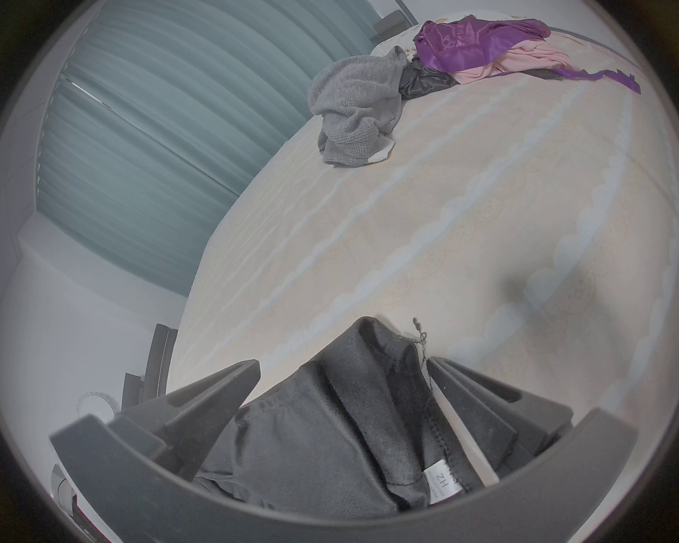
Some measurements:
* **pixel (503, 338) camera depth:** 70 millimetres.
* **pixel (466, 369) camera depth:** 64 millimetres.
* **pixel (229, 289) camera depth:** 347 millimetres.
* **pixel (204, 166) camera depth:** 1046 millimetres.
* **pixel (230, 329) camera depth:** 270 millimetres.
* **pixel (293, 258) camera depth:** 226 millimetres.
